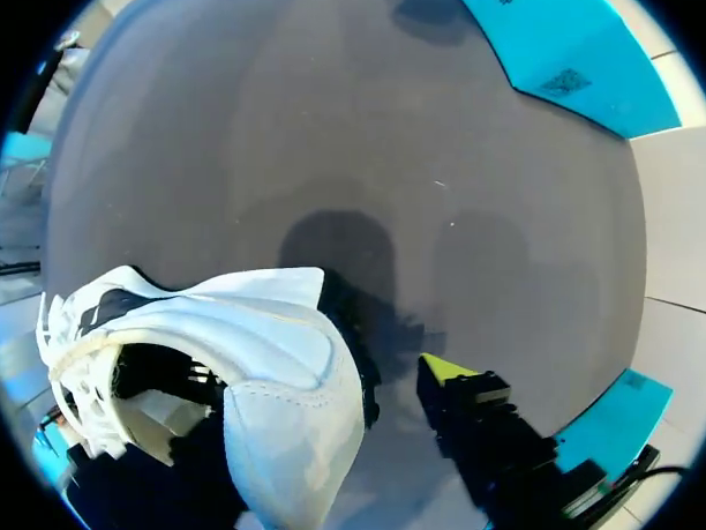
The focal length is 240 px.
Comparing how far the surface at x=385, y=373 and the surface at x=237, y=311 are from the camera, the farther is the surface at x=385, y=373.
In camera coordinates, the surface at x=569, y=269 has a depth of 0.154m.
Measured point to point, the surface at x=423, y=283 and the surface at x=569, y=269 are 0.151m apart.
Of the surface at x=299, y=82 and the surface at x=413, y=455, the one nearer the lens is the surface at x=299, y=82.
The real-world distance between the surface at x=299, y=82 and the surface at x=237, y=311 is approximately 0.150m.
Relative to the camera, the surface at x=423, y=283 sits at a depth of 0.146m.
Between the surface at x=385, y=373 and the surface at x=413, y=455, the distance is 0.100m.
